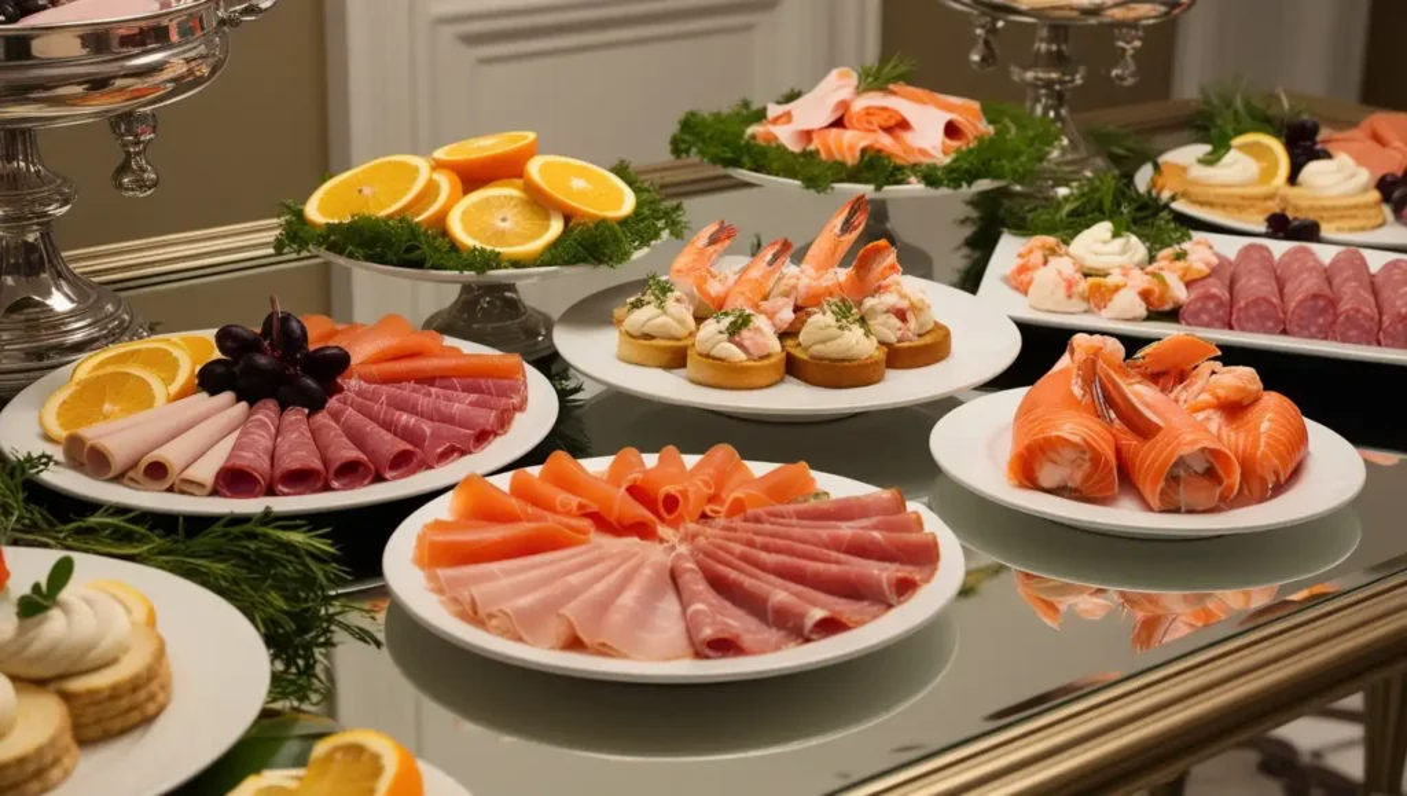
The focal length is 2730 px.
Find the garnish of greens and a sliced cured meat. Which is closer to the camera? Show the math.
Garnish of greens: at (481, 260), depth: about 181.7 cm
Sliced cured meat: at (848, 540), depth: about 146.7 cm
Depths: 146.7 < 181.7
Closer: sliced cured meat
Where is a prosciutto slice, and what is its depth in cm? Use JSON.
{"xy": [720, 617], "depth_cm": 139.3}
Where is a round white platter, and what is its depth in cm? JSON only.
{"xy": [672, 670], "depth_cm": 136.4}
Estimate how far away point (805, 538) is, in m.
1.468
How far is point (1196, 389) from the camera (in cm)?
167.6
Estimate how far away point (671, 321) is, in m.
1.792
